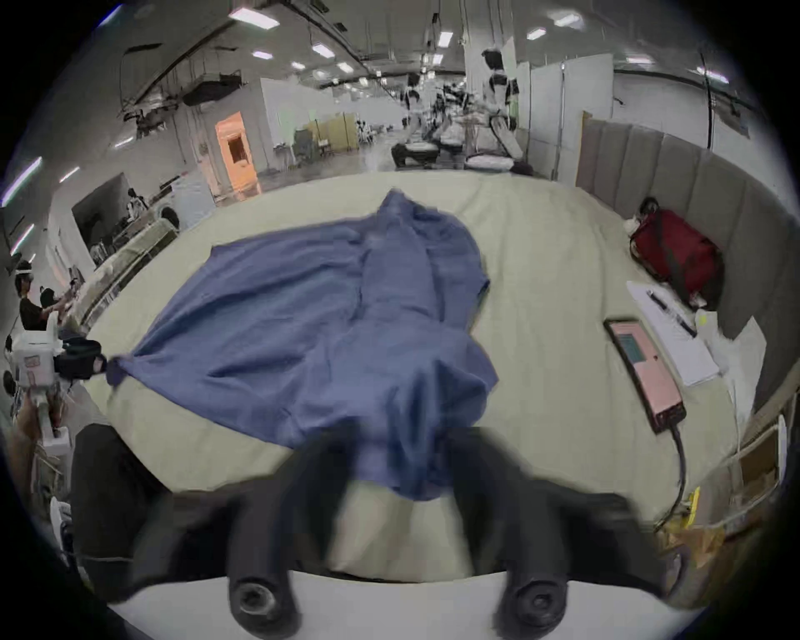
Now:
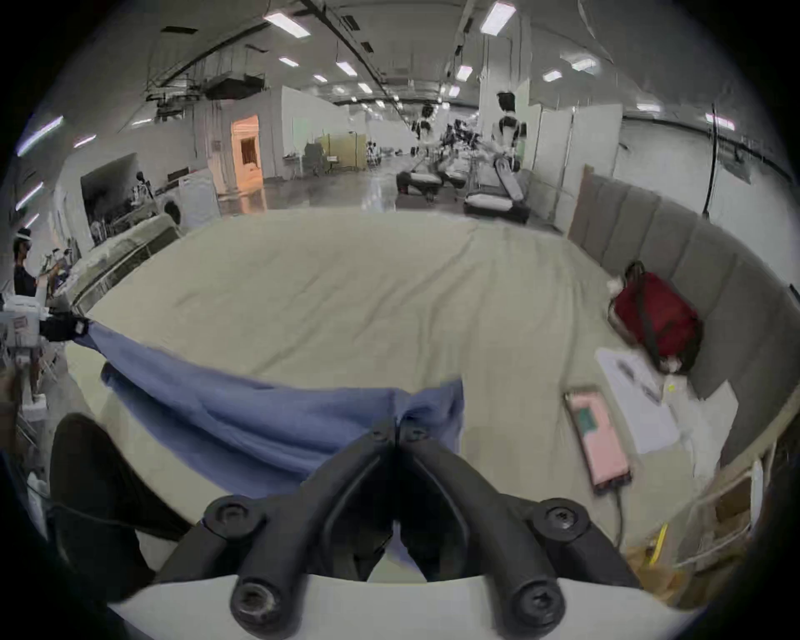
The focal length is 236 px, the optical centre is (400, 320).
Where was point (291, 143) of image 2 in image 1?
[279, 133]
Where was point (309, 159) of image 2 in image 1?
[300, 146]
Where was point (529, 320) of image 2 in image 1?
[555, 255]
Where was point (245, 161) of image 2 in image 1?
[235, 159]
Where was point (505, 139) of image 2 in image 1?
[498, 97]
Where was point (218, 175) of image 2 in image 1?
[211, 177]
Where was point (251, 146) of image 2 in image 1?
[239, 144]
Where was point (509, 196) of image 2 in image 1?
[509, 155]
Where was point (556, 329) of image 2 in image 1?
[584, 263]
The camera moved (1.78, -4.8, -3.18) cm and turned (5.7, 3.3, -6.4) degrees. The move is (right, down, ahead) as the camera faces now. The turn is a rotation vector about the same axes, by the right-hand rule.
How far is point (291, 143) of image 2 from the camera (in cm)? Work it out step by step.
Same point in image 1: (279, 133)
Lens distortion: too large to triangulate
Estimated depth ~ 512.2 cm
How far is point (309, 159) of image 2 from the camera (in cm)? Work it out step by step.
Same point in image 1: (300, 146)
Lens distortion: too large to triangulate
Estimated depth ~ 528.8 cm
